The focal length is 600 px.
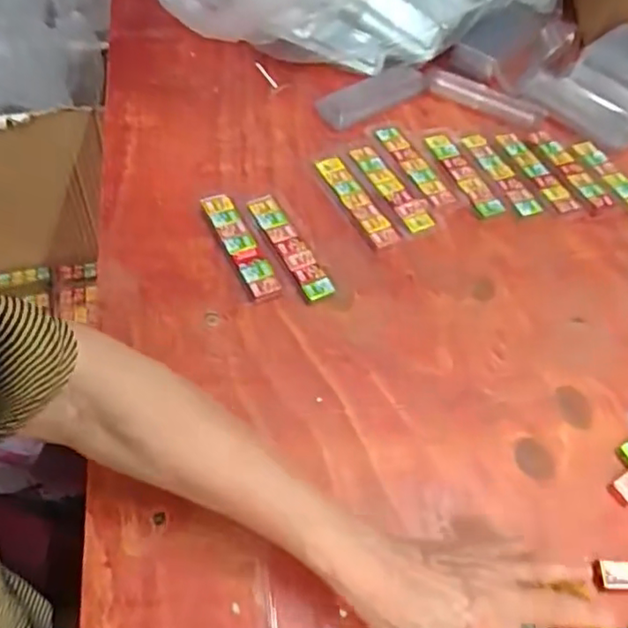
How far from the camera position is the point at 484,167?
1.998 ft

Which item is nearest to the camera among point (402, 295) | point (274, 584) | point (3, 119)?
point (274, 584)

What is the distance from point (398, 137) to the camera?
0.633 metres

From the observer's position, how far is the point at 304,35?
65.3 centimetres

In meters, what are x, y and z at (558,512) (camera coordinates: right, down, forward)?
(0.170, 0.138, 0.418)

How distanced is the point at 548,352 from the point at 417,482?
0.165 metres

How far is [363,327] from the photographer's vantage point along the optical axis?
0.494 meters

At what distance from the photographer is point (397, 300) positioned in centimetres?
51.0

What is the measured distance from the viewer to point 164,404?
33.3cm

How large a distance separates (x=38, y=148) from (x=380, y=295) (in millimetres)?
474

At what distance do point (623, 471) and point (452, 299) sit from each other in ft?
0.604

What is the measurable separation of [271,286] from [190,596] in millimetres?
238

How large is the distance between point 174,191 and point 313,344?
0.696ft

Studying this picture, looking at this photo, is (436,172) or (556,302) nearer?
(556,302)

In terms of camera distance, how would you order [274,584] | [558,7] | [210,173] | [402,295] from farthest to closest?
1. [558,7]
2. [210,173]
3. [402,295]
4. [274,584]

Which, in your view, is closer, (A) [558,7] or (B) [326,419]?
(B) [326,419]

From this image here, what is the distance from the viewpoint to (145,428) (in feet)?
1.080

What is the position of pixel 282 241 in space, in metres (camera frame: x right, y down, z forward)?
(-0.027, -0.064, 0.524)

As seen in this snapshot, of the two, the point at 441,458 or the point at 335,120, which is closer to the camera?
the point at 441,458

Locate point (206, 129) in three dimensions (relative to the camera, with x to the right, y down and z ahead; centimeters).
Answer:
(-11.4, -19.6, 63.7)

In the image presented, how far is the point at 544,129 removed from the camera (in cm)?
65.0

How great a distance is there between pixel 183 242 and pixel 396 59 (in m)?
0.347

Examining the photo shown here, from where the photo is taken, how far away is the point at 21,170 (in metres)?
0.725
